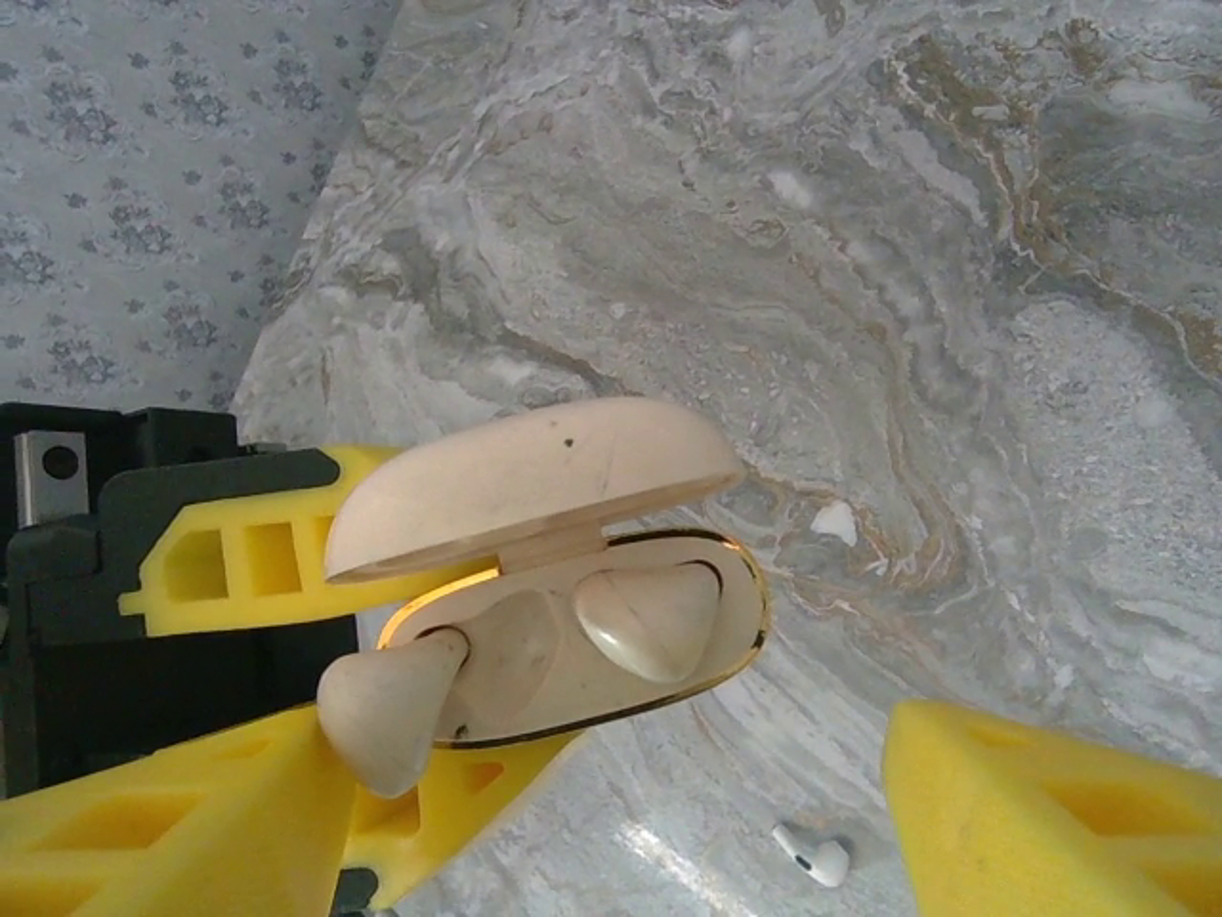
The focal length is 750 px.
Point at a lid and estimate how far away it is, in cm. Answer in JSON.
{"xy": [533, 490], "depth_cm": 8.6}
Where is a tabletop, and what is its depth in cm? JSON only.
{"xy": [917, 287], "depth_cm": 34.2}
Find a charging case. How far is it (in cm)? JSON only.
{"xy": [512, 660], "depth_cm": 9.7}
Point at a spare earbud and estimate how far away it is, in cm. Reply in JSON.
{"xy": [820, 854], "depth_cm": 30.1}
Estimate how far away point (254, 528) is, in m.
0.105
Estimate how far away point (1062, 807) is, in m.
0.065
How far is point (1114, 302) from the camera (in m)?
0.298
